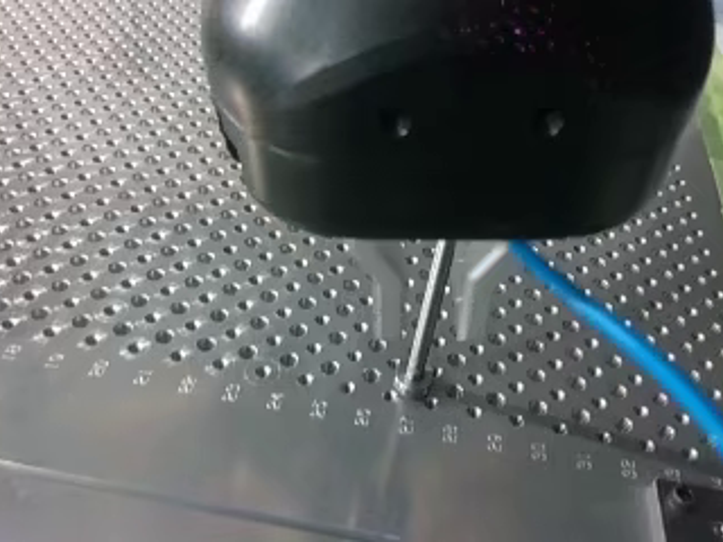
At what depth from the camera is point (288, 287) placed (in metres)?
0.367

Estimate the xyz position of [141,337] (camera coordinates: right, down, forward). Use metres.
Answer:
(-0.104, 0.032, 0.327)

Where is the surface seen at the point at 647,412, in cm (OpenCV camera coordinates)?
(13.7, 6.8, 32.4)

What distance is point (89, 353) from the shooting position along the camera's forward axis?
316 mm

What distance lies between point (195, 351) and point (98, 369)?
0.042m

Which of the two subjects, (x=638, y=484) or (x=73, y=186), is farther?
(x=73, y=186)

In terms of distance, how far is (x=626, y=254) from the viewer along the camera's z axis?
1.372ft

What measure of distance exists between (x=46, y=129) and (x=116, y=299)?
169mm

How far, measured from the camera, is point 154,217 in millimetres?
395

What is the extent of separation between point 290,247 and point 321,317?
58 mm

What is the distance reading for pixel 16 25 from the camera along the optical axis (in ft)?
1.827

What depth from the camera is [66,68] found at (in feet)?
1.684

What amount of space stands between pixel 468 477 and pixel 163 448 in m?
0.128

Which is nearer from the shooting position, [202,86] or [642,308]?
[642,308]

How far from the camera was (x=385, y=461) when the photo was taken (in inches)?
11.38

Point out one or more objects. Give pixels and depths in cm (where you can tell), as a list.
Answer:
- post (414, 366): 31.0 cm
- blue cable (674, 380)

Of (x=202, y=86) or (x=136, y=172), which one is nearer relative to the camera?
(x=136, y=172)

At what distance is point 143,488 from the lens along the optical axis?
26.8cm
